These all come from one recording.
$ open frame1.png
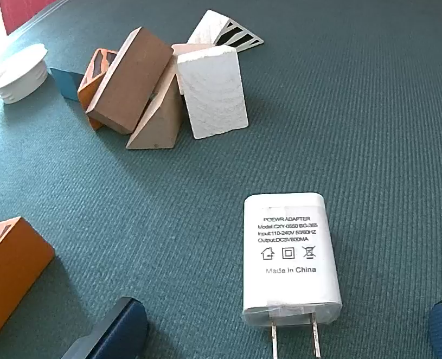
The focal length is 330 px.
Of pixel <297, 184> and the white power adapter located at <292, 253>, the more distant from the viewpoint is pixel <297, 184>.
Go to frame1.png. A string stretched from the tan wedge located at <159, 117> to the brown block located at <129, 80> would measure 37 mm.
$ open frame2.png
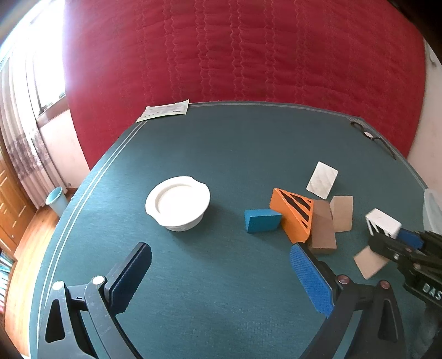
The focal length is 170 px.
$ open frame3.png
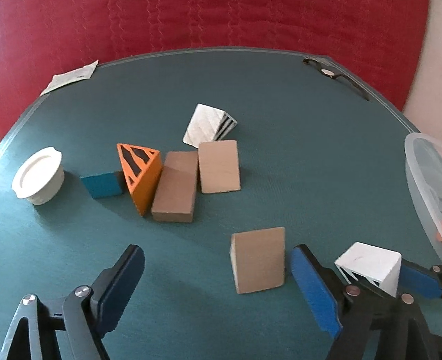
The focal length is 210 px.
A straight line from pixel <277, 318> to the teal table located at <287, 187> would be 99 mm long.
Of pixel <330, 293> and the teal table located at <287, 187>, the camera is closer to pixel <330, 293>.
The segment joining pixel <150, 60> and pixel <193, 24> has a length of 147 mm.
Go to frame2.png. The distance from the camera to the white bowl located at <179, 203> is 162 mm.
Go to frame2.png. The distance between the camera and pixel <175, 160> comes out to 250 mm.
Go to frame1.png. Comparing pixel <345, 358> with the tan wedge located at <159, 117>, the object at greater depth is the tan wedge located at <159, 117>.
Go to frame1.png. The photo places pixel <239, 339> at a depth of 102 mm.
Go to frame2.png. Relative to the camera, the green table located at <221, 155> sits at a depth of 252 mm.
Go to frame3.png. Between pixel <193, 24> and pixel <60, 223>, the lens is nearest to pixel <60, 223>.
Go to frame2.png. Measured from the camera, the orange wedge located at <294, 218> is 135 mm away.
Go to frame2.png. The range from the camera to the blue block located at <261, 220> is 144 mm.
